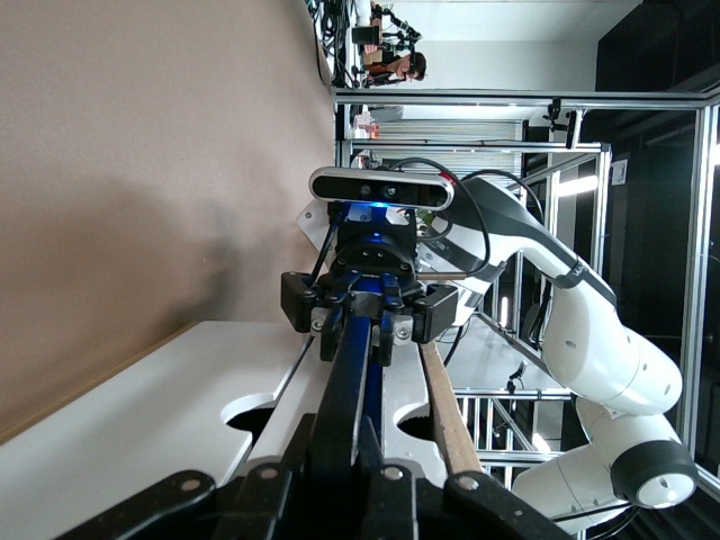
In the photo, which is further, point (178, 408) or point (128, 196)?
point (128, 196)

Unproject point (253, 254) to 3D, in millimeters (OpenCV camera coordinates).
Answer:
(-145, -27, 576)

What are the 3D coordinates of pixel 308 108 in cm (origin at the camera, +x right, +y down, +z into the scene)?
(-12.4, -37.7, 98.5)

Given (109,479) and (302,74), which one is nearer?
(109,479)

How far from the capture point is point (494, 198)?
492 millimetres

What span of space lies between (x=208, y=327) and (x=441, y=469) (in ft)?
0.828

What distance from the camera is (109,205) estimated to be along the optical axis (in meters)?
0.271

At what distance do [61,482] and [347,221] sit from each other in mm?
244

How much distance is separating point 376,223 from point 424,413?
0.168 m

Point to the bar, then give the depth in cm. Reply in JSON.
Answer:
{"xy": [347, 388], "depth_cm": 15.2}

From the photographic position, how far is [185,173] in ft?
1.222

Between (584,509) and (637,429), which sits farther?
(584,509)

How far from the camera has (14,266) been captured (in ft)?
0.659

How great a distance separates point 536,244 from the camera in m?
0.508

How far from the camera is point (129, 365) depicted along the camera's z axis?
283 millimetres

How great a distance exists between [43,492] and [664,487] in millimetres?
645

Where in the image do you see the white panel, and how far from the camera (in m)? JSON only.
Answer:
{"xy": [146, 422], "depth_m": 0.207}

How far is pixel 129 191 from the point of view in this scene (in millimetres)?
293

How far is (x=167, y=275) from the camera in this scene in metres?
0.345
